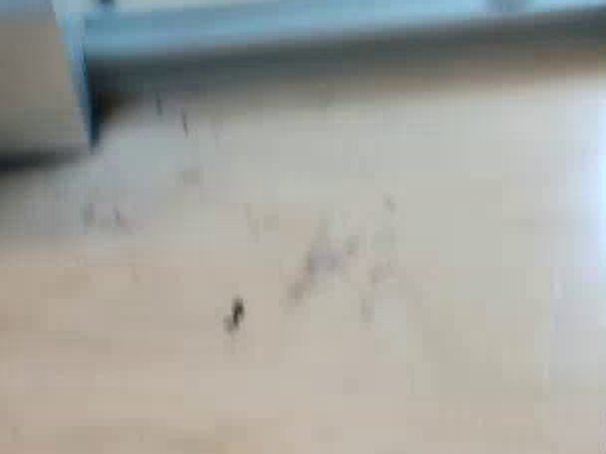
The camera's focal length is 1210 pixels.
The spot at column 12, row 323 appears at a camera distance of 17.6 in.
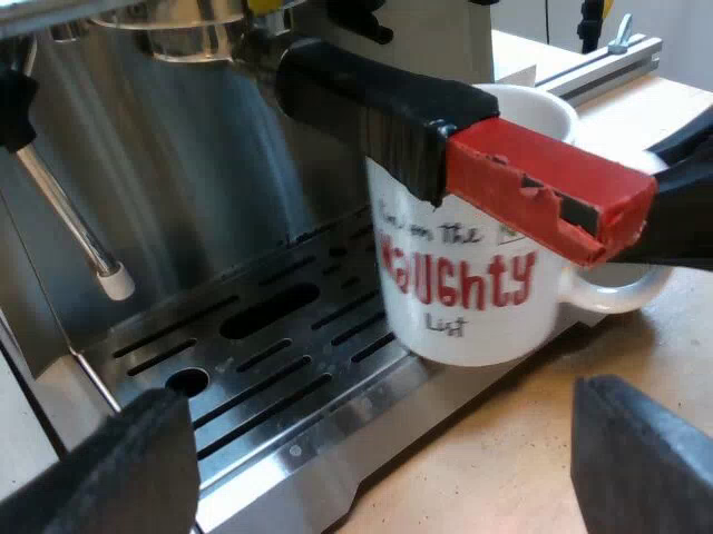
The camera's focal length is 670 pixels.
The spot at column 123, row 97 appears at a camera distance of 11.2 in.
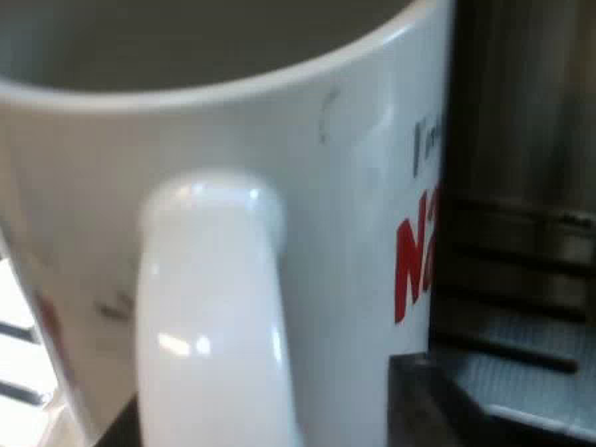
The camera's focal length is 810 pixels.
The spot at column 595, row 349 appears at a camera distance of 7.7 in.
